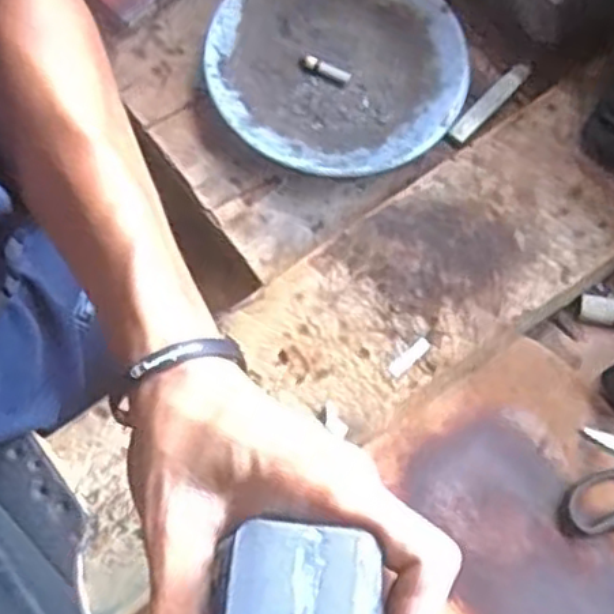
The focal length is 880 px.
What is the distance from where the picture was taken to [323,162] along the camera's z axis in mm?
625

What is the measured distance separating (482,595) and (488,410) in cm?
12.0

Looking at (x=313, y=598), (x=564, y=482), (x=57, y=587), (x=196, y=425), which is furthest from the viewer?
(x=564, y=482)

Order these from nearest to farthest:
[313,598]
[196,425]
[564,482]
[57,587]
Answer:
[313,598] → [196,425] → [57,587] → [564,482]

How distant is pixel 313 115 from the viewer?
0.658 m

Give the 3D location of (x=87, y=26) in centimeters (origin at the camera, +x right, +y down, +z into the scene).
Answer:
(-10.5, -13.5, 41.1)

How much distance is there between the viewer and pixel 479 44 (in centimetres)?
69.3

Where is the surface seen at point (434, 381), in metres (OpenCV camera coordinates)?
(0.086, 0.050, 0.596)

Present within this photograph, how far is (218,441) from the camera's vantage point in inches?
12.05

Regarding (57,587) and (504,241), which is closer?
(57,587)

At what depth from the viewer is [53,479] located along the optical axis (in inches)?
21.59

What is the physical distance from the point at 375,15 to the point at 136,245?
39.9 centimetres

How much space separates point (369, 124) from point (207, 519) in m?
0.418

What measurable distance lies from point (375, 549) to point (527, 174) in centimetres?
42.6

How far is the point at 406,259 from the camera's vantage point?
2.026 ft

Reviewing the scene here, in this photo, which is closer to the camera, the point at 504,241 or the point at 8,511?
the point at 8,511

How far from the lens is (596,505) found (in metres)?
0.581

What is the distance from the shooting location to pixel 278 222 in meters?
0.639

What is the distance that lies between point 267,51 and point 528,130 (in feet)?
0.677

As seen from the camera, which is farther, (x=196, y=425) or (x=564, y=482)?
(x=564, y=482)

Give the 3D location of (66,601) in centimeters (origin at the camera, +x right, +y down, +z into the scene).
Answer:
(-14.5, 17.7, 52.8)

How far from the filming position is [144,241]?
363 millimetres

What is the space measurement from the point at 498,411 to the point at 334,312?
13.1cm
